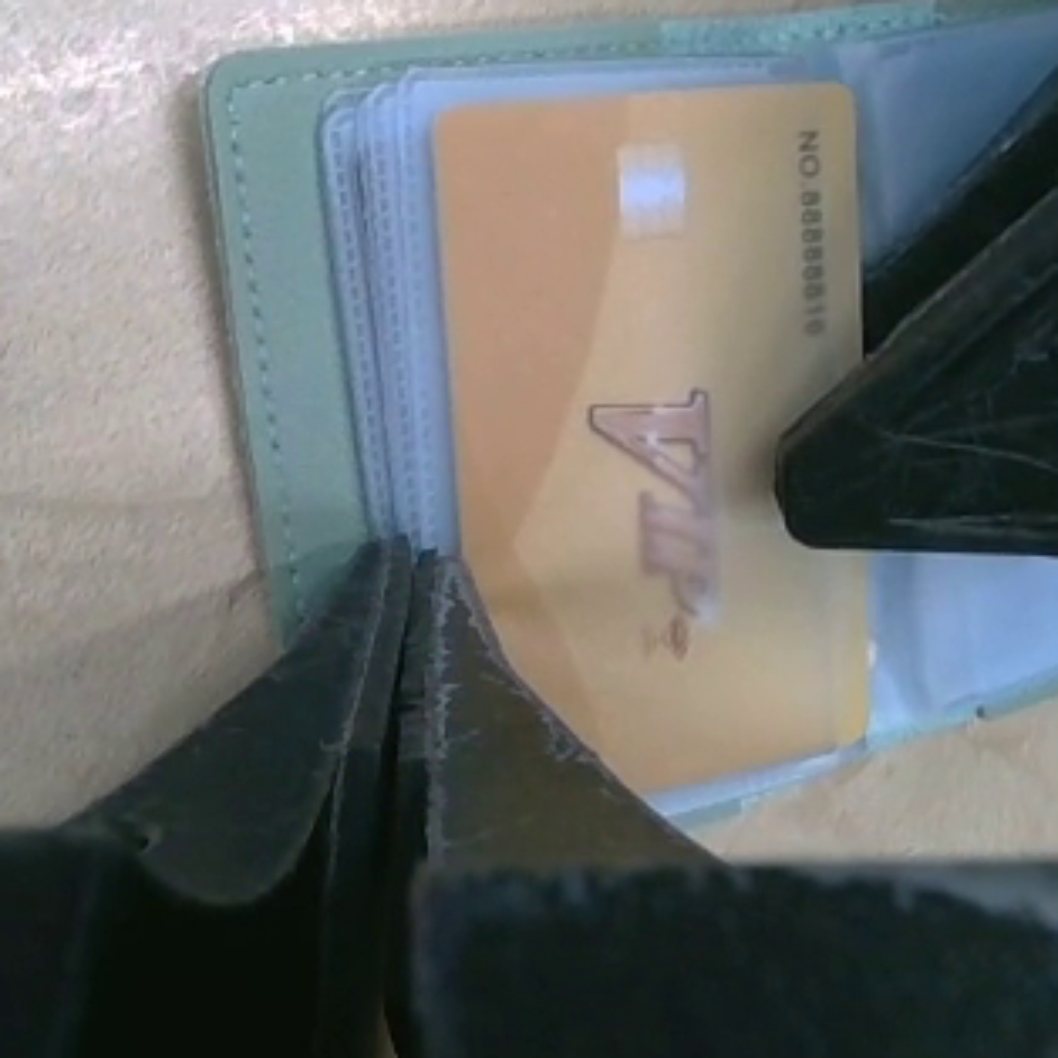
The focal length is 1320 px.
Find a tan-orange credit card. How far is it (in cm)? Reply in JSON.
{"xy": [645, 251], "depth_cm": 15.0}
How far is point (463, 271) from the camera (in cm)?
14.5
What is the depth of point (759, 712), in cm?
16.5
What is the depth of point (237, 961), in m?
0.044
